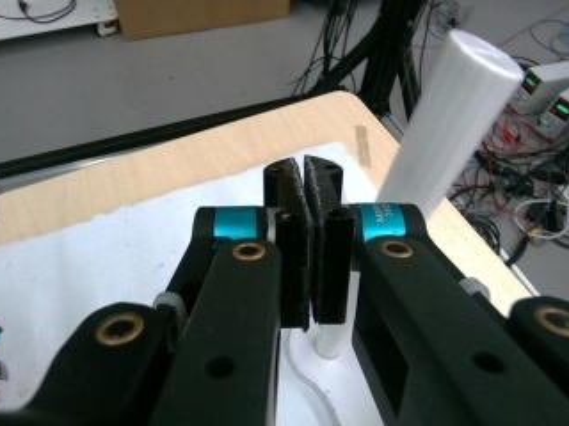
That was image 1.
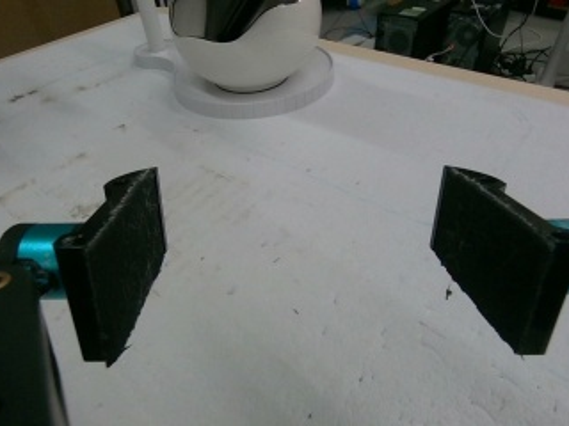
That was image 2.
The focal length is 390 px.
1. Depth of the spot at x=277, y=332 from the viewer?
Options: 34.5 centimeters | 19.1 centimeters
19.1 centimeters
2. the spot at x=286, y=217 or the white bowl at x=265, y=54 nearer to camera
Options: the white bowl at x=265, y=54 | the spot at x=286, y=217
the spot at x=286, y=217
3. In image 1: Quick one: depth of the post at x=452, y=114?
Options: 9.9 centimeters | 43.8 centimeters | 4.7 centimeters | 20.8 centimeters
9.9 centimeters
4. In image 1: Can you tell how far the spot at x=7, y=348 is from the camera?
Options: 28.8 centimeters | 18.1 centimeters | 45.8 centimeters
28.8 centimeters
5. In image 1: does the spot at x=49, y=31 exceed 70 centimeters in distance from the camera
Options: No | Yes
Yes
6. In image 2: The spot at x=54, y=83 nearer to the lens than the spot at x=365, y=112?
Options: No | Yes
No
